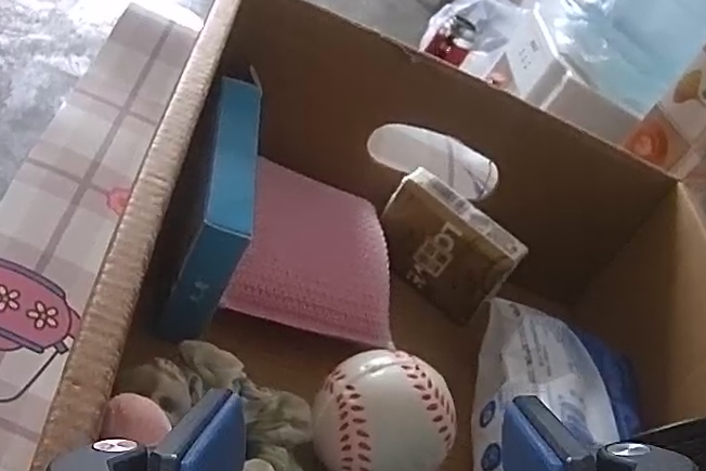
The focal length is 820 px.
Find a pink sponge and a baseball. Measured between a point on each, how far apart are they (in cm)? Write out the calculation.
Pink sponge: at (315, 266), depth ≈ 37.1 cm
Baseball: at (381, 414), depth ≈ 29.2 cm
Offset in the image plane ≈ 5.8 cm
Depth offset = 37.1 - 29.2 = 7.9 cm
Total distance = √(offset in the image plane² + depth offset²) = √(5.8² + 7.9²) = 9.8 cm
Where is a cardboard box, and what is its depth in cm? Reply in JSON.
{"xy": [622, 257], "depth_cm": 46.7}
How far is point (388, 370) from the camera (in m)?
0.302
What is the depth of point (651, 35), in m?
1.050
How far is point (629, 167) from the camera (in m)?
0.440
